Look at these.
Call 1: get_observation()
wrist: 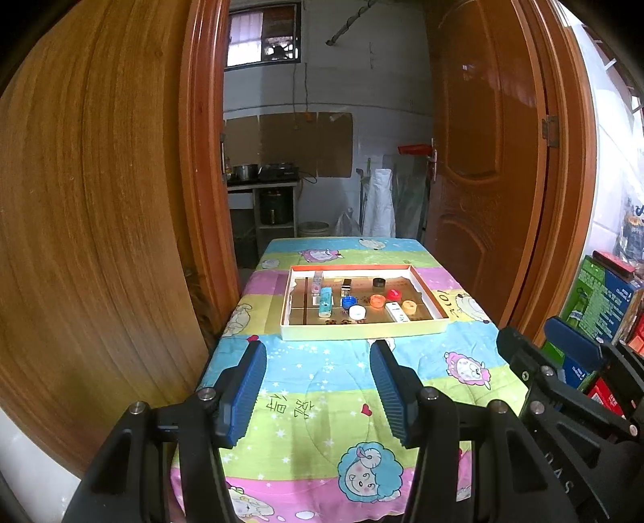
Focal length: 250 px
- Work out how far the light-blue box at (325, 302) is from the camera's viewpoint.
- 48.2 centimeters
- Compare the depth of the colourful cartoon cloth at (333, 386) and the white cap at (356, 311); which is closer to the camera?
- the colourful cartoon cloth
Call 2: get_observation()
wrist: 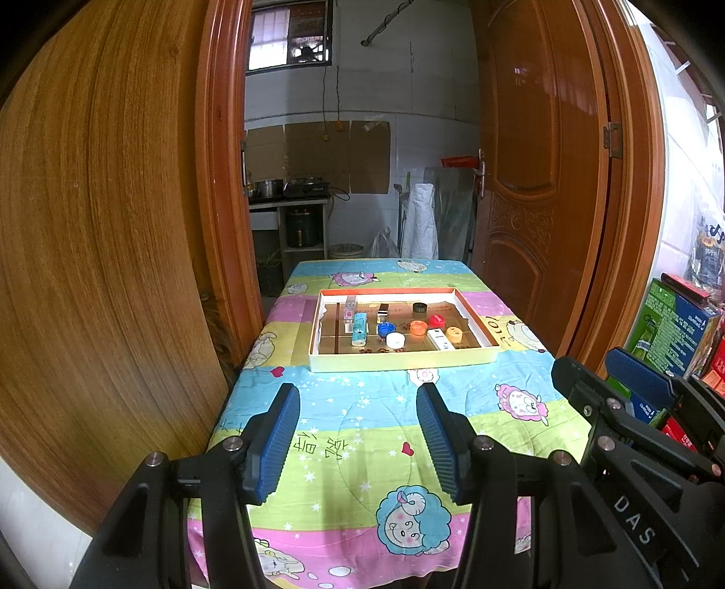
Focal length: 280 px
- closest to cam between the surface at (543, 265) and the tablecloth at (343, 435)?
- the tablecloth at (343, 435)
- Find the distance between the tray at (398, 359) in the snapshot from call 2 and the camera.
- 40.2 centimeters
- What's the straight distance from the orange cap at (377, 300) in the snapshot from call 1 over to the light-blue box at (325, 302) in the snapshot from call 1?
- 10.6 centimeters
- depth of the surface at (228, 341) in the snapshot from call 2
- 39.2 centimeters
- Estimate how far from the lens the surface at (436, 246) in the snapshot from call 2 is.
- 175.6 centimeters
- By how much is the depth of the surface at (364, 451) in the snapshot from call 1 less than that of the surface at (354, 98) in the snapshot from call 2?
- 160.3 centimeters
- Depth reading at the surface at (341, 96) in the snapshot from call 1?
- 189.5 centimeters
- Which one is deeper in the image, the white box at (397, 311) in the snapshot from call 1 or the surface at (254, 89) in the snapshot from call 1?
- the surface at (254, 89) in the snapshot from call 1
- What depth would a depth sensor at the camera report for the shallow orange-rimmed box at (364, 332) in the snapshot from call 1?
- 40.3 centimeters
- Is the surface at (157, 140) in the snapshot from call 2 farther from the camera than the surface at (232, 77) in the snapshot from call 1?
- nope
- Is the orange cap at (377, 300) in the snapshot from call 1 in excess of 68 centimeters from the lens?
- nope
